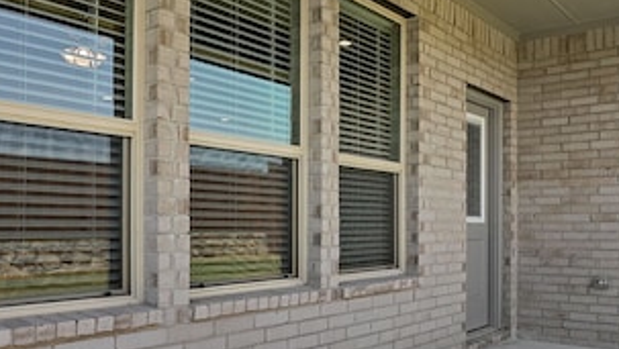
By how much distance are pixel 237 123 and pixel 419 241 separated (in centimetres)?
180

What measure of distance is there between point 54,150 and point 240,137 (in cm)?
101

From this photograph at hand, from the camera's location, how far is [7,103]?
98.7 inches

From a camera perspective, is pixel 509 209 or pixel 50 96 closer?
pixel 50 96

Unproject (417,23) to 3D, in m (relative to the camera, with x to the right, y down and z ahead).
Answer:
(0.77, -1.07, 4.64)

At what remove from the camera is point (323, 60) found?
12.5 ft

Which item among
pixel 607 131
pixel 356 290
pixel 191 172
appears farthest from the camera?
pixel 607 131

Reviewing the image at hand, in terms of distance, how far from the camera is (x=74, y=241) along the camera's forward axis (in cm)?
275

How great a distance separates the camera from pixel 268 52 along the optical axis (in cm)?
367

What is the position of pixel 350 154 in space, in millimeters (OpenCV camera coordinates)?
(266, -131, 4228)

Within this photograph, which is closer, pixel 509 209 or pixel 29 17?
pixel 29 17

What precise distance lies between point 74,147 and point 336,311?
180 centimetres

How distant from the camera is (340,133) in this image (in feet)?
13.6

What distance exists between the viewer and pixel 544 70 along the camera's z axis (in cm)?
594

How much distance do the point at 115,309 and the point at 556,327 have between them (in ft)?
14.1

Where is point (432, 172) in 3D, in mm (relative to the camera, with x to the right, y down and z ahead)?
(891, -16, 4765)

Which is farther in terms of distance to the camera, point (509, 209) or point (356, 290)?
point (509, 209)

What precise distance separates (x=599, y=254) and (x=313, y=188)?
3.12 m

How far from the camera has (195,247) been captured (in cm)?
323

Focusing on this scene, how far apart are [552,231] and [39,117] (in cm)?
461

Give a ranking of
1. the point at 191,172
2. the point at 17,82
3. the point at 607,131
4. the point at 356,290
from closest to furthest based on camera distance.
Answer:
1. the point at 17,82
2. the point at 191,172
3. the point at 356,290
4. the point at 607,131

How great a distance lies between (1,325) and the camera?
2388 millimetres

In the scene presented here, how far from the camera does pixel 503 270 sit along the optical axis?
5.90 m
